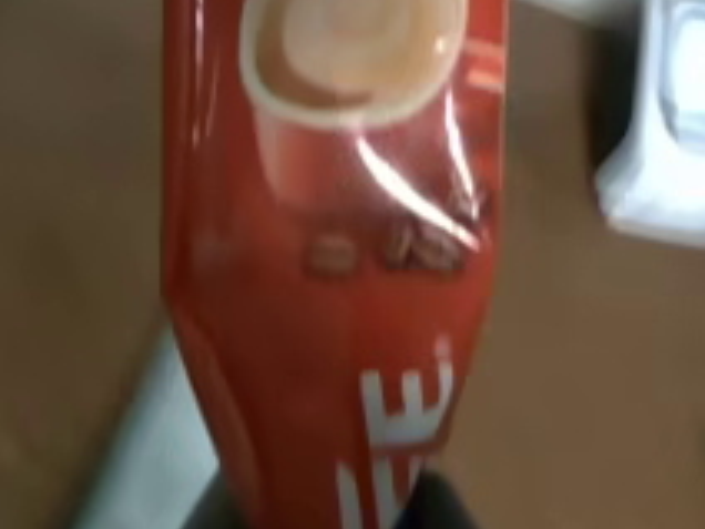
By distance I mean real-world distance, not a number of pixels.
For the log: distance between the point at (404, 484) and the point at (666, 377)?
That's roughly 559 mm.

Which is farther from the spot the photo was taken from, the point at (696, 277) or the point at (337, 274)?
It would be the point at (696, 277).

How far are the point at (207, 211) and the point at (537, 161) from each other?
~574 mm

